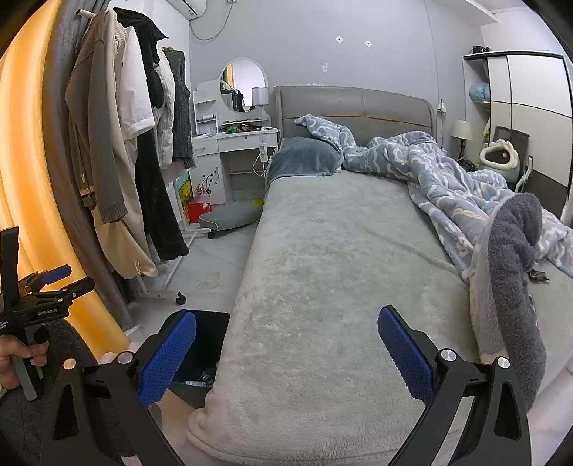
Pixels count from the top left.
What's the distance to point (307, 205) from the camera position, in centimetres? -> 76.0cm
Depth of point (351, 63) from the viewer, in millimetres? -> 1642mm
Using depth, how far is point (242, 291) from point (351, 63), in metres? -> 2.224m
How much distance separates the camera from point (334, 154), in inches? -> 48.1in
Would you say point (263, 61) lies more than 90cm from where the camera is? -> Yep
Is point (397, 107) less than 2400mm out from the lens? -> Yep
